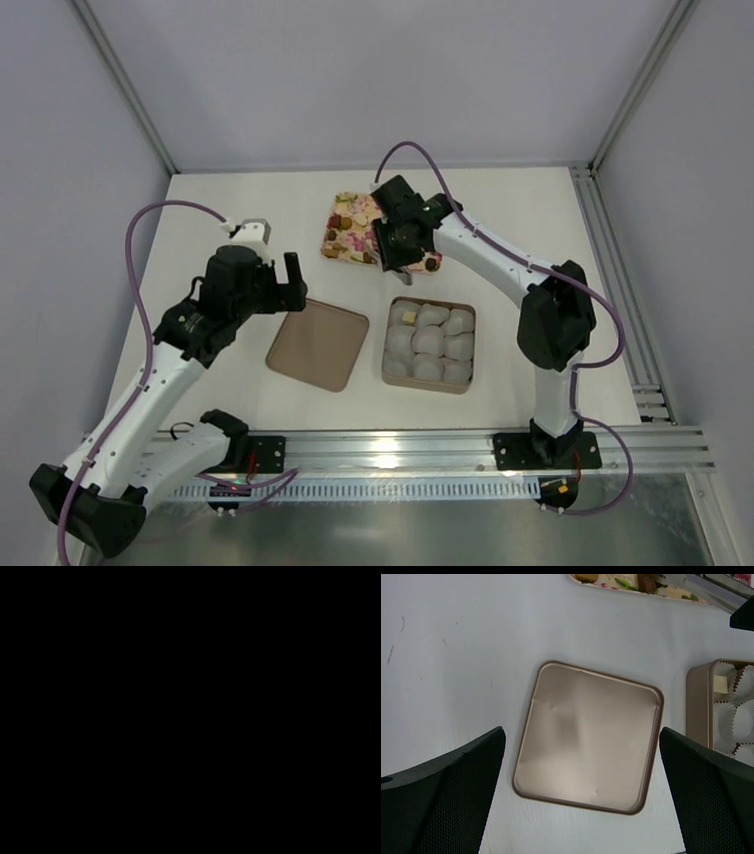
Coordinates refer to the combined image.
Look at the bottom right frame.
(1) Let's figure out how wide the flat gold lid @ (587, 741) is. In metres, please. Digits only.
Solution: 0.190
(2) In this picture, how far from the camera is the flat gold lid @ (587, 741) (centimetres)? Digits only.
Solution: 35.3
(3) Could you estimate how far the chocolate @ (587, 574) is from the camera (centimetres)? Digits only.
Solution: 34.8
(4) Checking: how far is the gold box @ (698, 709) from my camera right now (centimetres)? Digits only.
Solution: 35.4
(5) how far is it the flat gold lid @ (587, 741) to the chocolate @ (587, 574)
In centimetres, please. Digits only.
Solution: 23.2
